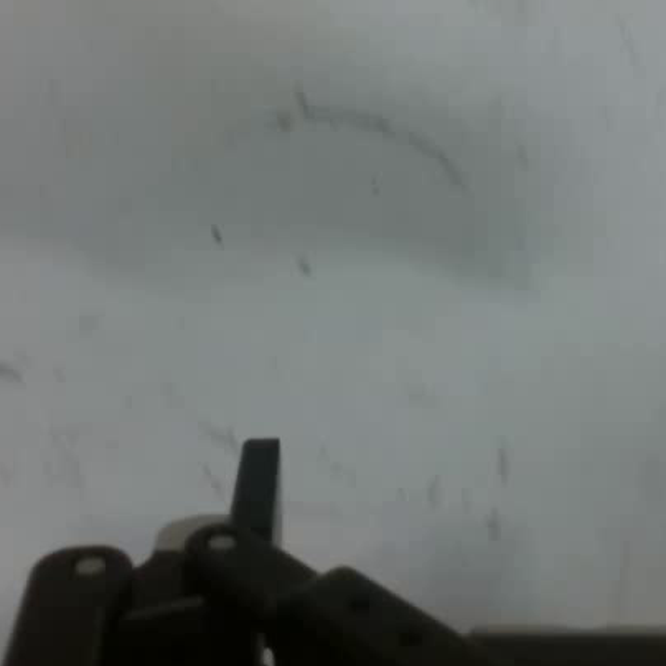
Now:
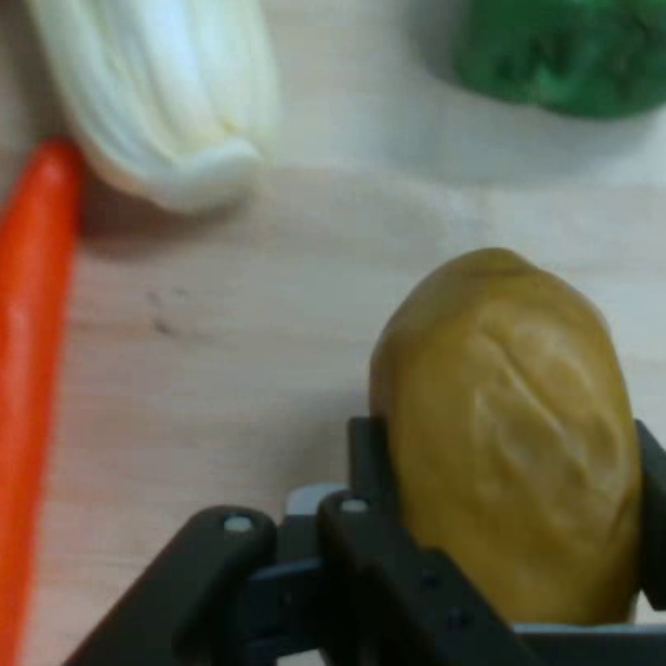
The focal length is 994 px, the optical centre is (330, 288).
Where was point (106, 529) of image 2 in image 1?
out of view
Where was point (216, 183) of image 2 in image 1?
out of view
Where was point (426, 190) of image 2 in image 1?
out of view
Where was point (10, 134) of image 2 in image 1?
out of view
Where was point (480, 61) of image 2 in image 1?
out of view
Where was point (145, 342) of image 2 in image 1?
out of view
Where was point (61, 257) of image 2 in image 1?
out of view
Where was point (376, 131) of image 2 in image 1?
out of view
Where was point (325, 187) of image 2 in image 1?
out of view
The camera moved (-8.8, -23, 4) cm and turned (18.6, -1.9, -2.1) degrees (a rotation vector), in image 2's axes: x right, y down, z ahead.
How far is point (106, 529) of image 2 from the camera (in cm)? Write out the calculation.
In image 1: out of view, so can't triangulate
Depth by eye ≈ 26.1 cm
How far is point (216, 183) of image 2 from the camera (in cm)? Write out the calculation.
In image 1: out of view, so can't triangulate
Depth by eye ≈ 25.3 cm
